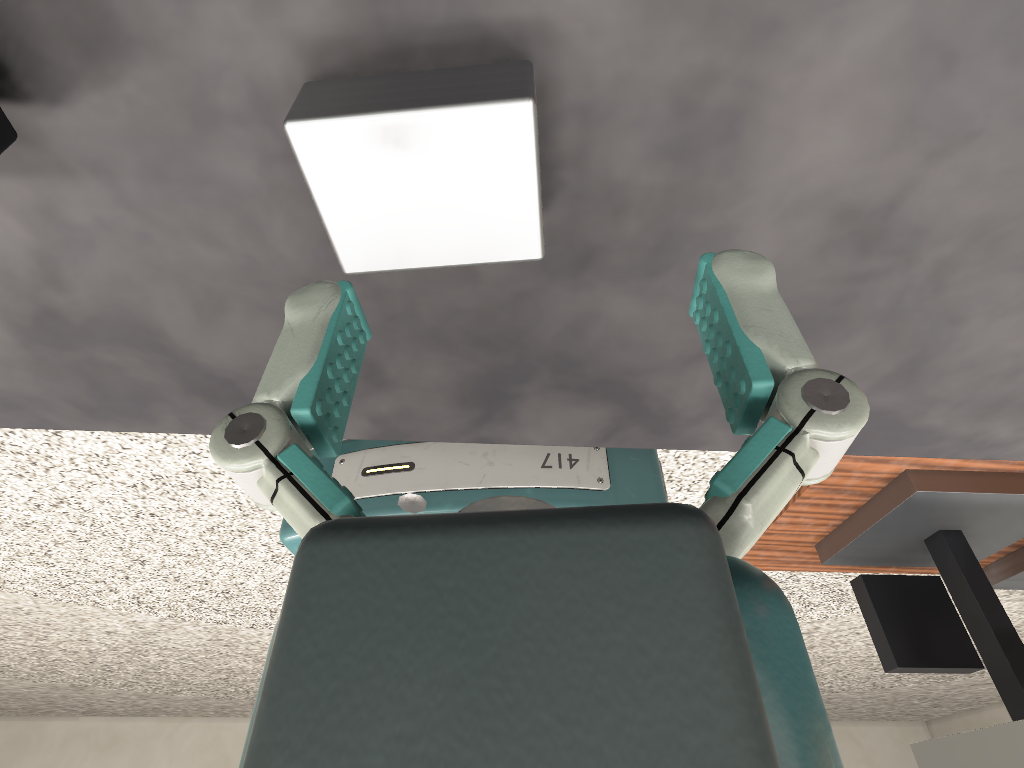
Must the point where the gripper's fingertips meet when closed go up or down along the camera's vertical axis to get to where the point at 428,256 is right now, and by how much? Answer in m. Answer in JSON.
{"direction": "up", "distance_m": 0.018}

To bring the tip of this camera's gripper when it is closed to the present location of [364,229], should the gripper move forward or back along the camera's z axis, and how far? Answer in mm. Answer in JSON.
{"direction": "forward", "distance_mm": 39}

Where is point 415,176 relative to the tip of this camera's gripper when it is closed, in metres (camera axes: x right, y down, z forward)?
(-0.028, -0.035, 0.027)

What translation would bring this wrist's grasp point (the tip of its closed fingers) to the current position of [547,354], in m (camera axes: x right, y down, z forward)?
(0.012, 0.007, 0.116)

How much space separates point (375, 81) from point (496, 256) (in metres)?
0.06

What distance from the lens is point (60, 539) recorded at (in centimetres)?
240.3

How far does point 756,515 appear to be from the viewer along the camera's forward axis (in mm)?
77

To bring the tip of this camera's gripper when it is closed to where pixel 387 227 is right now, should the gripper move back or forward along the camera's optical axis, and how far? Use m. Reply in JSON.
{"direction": "forward", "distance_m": 0.039}

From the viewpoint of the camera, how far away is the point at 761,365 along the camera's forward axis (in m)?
0.09

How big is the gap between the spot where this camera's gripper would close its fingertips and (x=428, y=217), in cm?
5.2

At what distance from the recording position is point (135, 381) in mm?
247

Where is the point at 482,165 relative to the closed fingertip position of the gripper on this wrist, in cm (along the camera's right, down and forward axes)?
(-1.0, -3.6, 2.4)

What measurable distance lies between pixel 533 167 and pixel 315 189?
0.06 metres

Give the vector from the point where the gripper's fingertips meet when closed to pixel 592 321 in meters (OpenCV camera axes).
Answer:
(0.029, -0.005, 0.101)

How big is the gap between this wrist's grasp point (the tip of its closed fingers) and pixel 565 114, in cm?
6.9

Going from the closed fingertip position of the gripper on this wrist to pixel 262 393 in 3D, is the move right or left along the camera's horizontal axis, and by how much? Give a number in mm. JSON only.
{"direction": "left", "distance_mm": 46}

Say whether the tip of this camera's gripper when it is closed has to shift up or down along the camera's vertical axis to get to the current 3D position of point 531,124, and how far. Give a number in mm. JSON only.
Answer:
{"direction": "up", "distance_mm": 43}

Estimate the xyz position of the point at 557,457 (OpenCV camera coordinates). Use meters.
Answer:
(0.033, 0.053, 0.406)

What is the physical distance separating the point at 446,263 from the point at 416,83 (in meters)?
0.05

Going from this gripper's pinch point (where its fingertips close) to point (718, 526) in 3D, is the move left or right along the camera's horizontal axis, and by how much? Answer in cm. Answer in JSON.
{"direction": "right", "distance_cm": 2.6}
